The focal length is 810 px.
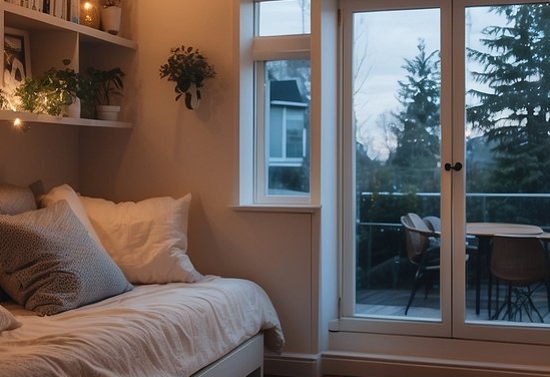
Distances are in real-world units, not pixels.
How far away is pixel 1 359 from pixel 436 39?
9.19 feet

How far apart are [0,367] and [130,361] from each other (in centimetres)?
57

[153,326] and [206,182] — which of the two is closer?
[153,326]

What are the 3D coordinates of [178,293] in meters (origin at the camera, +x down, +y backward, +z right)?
(0.43, -3.34, -0.40)

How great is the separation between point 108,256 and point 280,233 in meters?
0.96

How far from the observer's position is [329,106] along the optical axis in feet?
13.8

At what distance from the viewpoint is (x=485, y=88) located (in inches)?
160

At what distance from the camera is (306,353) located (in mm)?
4132

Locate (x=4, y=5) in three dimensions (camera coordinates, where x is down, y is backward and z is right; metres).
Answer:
(-0.72, -3.20, -1.07)

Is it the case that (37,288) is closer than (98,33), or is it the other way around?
(37,288)

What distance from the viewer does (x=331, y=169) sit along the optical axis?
13.9 ft

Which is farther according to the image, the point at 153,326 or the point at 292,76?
the point at 292,76

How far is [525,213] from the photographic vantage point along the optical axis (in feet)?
13.2

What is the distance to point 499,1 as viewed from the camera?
159 inches

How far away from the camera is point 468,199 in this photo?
412 centimetres

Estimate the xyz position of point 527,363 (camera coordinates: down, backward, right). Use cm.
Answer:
(86, -400, 125)

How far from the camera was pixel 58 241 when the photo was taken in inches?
122

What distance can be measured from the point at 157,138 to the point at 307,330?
4.17ft

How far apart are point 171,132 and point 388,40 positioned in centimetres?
124

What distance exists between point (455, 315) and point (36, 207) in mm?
2136

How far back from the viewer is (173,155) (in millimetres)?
4279
